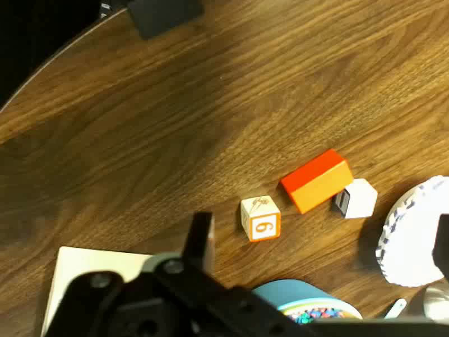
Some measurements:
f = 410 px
If a tape measure were stretched from the small square block seen at [355, 201] to the numbered block seen at [260, 215], which way would it unroll in the image, right or left?

Left

When pixel columns are numbered from the left, which object has the smaller column index, the small square block seen at [355, 201] or the numbered block seen at [260, 215]?

The numbered block

